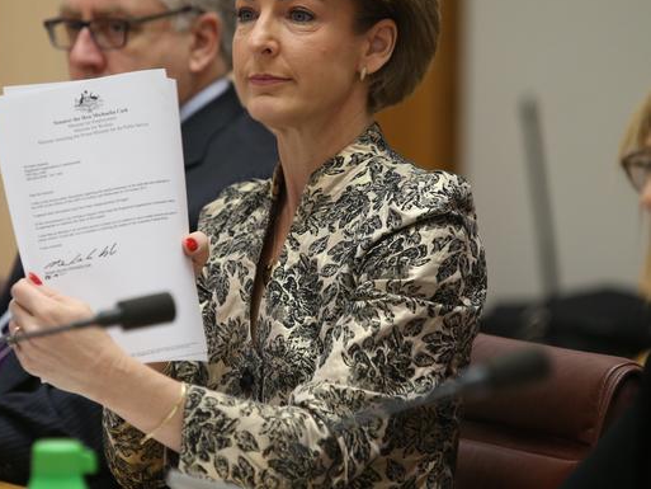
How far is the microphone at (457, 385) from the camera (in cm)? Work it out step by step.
Edge pixels: (343, 418), (551, 366)
True size across the view ~ 18.3 cm
Size in pixels = sqrt((551 - 343)**2 + (418 - 366)**2) = 214 px
Focal length ~ 4530 px
Depth = focal length * true size / size in pixels = 4530 * 18.3 / 214 = 387.4 cm
